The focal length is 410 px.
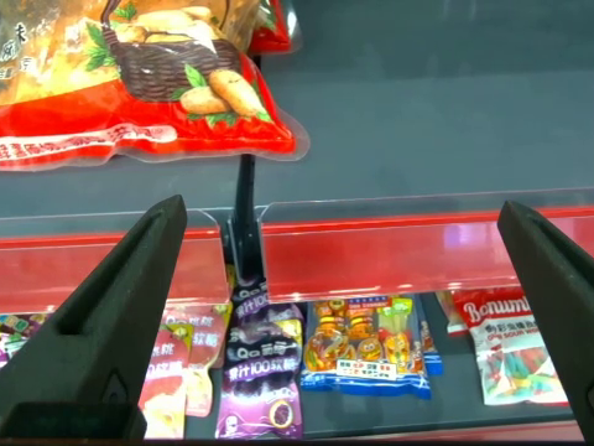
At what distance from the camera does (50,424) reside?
6.2 cm

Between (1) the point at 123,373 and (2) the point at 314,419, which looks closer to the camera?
(1) the point at 123,373

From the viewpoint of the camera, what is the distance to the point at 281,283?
8.35 inches

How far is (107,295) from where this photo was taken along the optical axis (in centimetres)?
8.8

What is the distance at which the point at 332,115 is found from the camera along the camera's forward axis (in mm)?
254

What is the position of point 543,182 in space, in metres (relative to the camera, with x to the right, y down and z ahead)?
(0.130, -0.021, 0.207)

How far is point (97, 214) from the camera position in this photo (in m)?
0.20

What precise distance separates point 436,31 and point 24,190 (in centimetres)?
30.6

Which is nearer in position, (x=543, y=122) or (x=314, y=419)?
(x=543, y=122)

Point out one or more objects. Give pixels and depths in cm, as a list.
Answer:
- snack bag [131,74]: 22.2 cm

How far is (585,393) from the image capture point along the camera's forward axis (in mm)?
84

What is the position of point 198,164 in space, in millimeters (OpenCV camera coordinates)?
(-54, -32, 227)

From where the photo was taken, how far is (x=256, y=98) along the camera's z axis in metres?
0.23

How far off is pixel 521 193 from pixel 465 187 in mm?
27

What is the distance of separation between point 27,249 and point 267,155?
0.13 m

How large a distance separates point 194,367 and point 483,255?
1.436ft

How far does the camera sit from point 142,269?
0.319ft

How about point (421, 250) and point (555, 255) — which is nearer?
point (555, 255)
